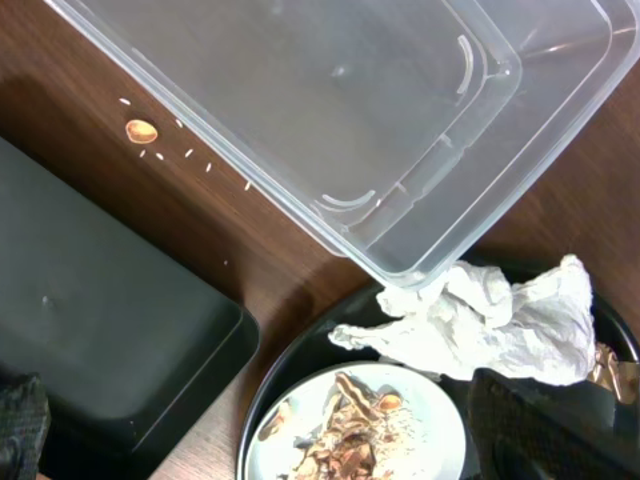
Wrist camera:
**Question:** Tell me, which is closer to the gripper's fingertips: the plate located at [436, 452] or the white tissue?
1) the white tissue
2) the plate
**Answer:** 1

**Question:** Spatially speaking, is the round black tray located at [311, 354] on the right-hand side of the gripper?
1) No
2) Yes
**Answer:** 2

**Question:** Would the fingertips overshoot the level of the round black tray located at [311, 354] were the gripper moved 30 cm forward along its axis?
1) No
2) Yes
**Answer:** 2

